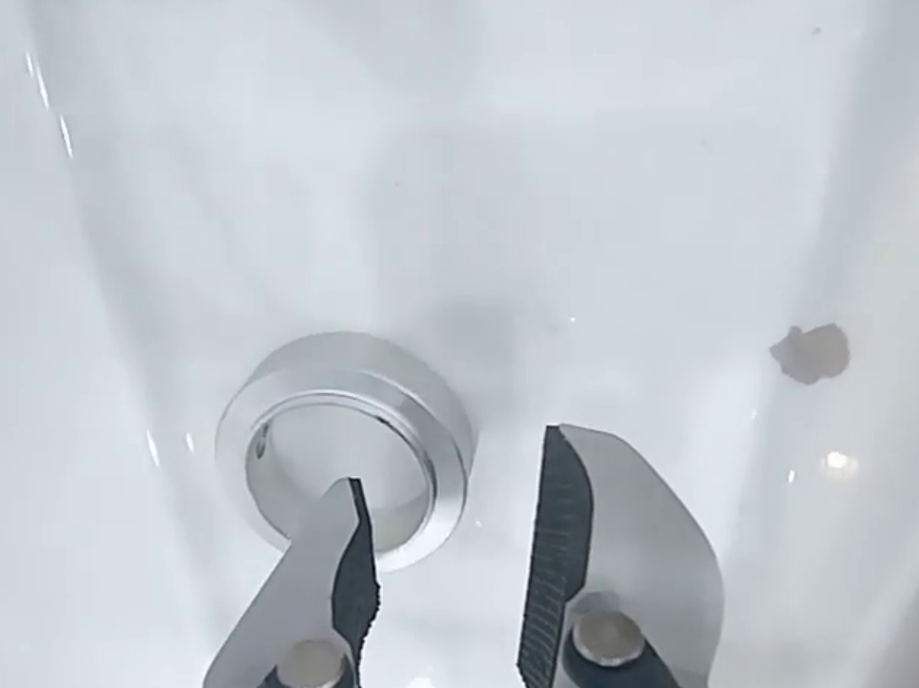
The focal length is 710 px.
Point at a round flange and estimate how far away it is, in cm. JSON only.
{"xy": [333, 406], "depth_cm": 14.5}
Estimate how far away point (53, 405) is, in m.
0.16
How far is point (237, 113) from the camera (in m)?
0.12
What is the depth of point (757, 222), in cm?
12.2
